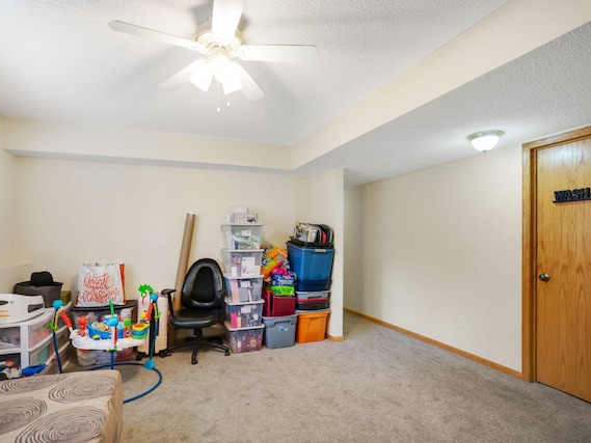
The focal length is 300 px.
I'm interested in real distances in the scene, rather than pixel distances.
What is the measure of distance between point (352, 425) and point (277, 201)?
2895mm

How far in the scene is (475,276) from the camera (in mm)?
3197

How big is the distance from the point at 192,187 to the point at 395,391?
10.3 ft

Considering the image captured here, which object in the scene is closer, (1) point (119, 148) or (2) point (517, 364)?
(2) point (517, 364)

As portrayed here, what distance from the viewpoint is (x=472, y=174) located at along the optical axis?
128 inches

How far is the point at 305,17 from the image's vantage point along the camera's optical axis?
162 centimetres

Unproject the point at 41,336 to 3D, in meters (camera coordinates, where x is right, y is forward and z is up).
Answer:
(-2.18, 2.58, -0.99)

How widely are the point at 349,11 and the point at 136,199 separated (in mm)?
3144

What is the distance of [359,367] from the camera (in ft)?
9.70

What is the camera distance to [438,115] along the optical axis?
2179 millimetres

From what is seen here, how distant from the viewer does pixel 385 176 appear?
435 cm

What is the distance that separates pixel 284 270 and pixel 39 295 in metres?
2.42

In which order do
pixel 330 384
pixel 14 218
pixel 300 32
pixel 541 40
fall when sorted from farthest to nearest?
pixel 14 218, pixel 330 384, pixel 300 32, pixel 541 40

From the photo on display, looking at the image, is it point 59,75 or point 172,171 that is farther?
point 172,171

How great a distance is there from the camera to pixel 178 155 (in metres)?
3.50

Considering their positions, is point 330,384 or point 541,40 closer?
point 541,40

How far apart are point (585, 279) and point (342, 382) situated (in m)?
2.10

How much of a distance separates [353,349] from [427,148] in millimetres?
2294

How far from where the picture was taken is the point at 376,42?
1.81 meters

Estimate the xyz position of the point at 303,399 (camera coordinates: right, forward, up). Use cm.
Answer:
(6, 236, -138)

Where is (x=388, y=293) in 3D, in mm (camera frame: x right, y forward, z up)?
(1319, 4330, -1014)

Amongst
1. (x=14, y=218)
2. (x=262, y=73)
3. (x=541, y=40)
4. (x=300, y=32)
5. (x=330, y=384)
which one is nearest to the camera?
(x=541, y=40)

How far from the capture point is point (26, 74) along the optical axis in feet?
7.06
